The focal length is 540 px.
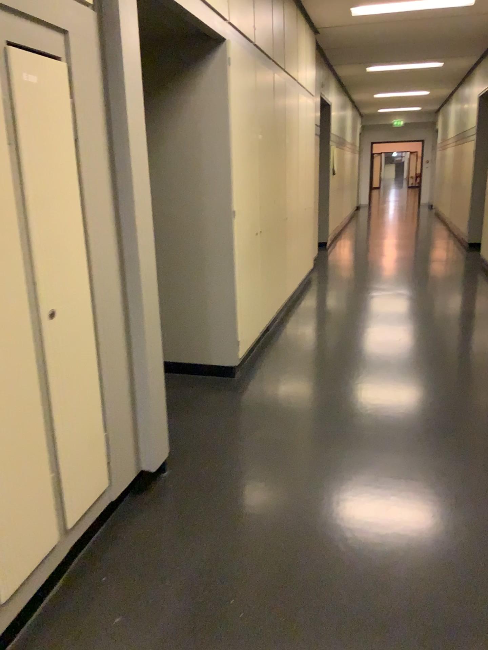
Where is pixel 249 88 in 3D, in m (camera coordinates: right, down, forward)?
(0.04, -1.62, 3.81)

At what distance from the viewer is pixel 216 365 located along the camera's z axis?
3.75m

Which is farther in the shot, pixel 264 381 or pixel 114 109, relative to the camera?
pixel 264 381

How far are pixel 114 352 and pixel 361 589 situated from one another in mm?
1269

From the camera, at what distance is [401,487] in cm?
244

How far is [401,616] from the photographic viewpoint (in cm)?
174

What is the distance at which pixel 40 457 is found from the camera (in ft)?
5.69

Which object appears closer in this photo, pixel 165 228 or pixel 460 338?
pixel 165 228

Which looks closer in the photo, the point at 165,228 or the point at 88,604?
the point at 88,604

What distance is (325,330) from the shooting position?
4762 millimetres

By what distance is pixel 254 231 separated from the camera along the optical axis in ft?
13.4

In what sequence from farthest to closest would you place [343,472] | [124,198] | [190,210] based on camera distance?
[190,210], [343,472], [124,198]

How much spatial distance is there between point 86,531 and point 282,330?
296 cm

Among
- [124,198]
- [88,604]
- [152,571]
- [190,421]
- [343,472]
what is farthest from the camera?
[190,421]

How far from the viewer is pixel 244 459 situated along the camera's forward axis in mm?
2711

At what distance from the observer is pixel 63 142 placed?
1771mm

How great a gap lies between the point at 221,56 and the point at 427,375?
2.48 metres

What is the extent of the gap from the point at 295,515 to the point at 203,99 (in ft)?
8.04

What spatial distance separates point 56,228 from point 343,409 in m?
2.11

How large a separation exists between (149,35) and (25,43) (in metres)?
1.82

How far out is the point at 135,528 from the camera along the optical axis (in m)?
2.19

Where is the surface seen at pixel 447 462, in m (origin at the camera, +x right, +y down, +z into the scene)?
(1.00, 0.71, 2.65)

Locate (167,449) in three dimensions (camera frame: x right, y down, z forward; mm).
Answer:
(-390, 683, 2803)
